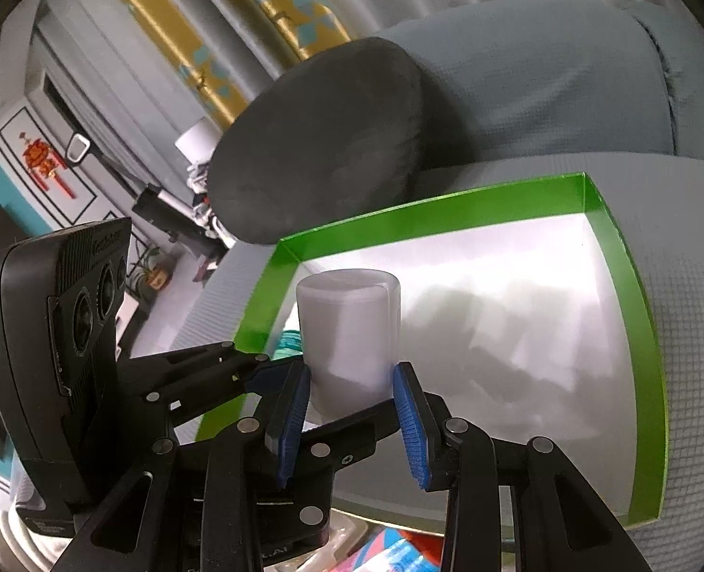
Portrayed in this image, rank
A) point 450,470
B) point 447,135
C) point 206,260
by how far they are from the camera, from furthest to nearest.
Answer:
point 206,260 → point 447,135 → point 450,470

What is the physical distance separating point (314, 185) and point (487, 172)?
0.680ft

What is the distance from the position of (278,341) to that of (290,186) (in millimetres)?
194

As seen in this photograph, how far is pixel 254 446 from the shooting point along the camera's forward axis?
0.229ft

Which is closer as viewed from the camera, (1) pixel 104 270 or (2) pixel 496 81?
(1) pixel 104 270

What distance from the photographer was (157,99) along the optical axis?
36.44 inches

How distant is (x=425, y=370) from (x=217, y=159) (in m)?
0.451

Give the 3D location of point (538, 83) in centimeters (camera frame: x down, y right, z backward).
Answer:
(-25.7, 23.5, -25.0)

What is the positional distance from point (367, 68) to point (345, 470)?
0.383 metres

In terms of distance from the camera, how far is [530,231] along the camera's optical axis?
0.190 metres

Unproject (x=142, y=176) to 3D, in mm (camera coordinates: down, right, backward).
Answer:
(-677, -1275, -1378)

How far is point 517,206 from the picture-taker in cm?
18.2

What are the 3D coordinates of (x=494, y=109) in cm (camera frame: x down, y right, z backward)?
(-23.3, 18.7, -30.4)

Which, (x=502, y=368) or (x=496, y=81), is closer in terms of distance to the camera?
(x=502, y=368)

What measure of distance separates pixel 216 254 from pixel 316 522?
142.7 cm

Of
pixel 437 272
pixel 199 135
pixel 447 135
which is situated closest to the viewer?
pixel 437 272

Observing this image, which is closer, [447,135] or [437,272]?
[437,272]

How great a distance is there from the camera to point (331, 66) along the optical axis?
0.311 metres

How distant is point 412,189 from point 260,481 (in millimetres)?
259

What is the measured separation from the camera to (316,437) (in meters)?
0.087

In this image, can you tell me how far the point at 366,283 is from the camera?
11.3 centimetres

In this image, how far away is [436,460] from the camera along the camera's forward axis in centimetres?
6.6

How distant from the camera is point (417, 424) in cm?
7.9
